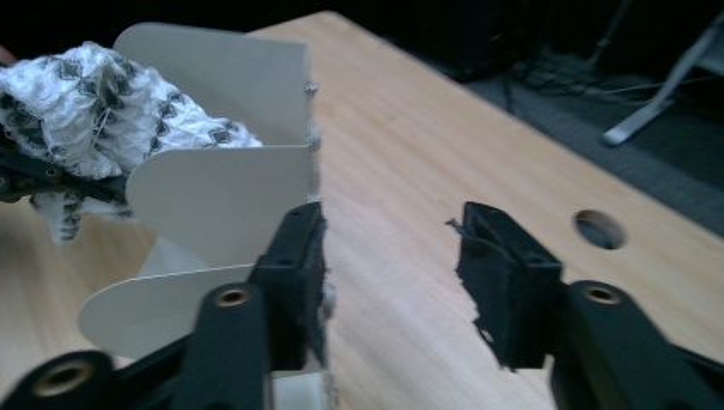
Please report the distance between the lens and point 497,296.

79 millimeters

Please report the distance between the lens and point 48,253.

311 millimeters

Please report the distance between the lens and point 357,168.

399 millimeters

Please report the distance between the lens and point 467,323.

292 millimeters

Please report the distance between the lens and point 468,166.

411 millimeters

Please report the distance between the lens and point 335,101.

478 millimeters

